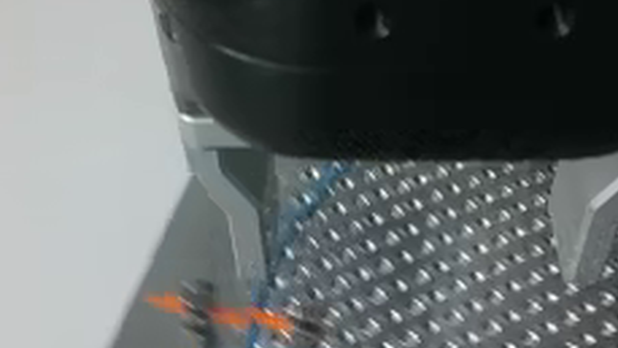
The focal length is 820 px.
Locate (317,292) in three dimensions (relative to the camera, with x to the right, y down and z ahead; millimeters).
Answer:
(4, 59, 408)

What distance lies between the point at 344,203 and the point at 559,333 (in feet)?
0.437

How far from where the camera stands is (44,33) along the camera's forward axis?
0.544 meters

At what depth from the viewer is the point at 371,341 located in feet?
1.282

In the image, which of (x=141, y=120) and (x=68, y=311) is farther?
(x=141, y=120)

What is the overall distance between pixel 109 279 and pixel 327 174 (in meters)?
0.133

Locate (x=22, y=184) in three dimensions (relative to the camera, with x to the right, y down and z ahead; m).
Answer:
(-0.151, 0.006, 0.445)

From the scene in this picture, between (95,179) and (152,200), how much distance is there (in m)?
0.034

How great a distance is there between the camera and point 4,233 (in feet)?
1.378

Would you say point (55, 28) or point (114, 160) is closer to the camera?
point (114, 160)

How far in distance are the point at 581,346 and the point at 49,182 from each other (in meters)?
0.292

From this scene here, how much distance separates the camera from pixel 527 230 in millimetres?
456

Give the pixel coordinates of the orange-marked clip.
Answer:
(233, 316)

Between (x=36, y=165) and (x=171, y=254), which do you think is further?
(x=36, y=165)

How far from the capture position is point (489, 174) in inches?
19.10

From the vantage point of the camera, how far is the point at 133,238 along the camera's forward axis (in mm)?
427

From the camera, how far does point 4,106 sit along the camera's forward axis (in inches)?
19.23

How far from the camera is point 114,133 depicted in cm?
48.5
